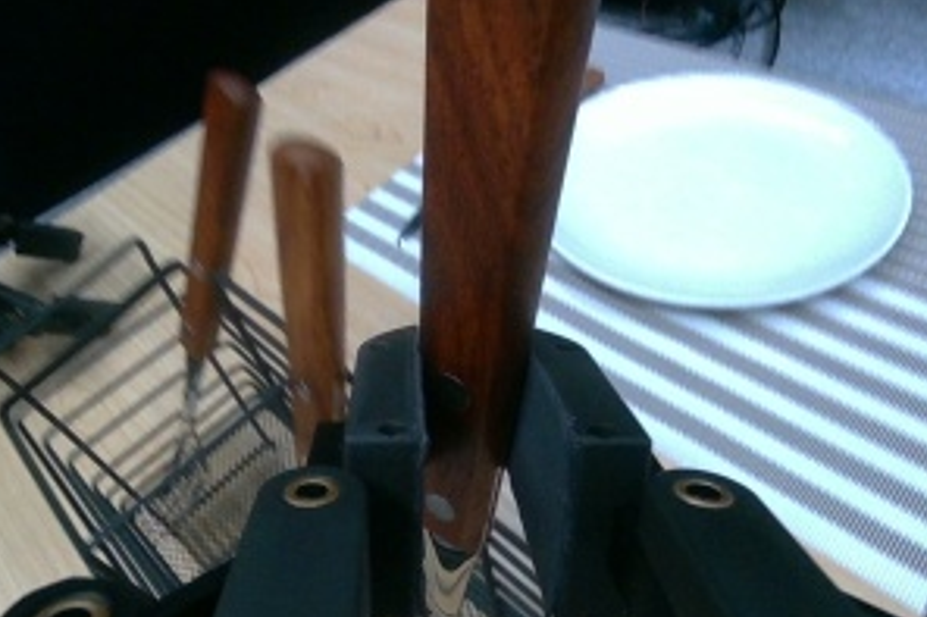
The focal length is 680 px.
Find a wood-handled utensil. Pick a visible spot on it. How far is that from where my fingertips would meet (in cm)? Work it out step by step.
Where the fingertips would meet: at (453, 396), depth ≈ 11.2 cm
Wood-handled utensil: at (305, 161), depth ≈ 13.4 cm
Forward = object depth - fingertip depth = 13.4 - 11.2 = 2.2 cm
Right of the fingertips ≈ -2.7 cm
Down from the fingertips ≈ -4.5 cm
Straight-line distance = sqrt(forward^2 + right^2 + down^2) = sqrt(2.2^2 + (-2.7)^2 + (-4.5)^2) = 5.7 cm
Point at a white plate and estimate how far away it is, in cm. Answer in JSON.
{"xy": [734, 205], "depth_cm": 38.8}
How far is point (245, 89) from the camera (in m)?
0.180
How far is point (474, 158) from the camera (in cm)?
7.3
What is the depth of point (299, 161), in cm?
13.4
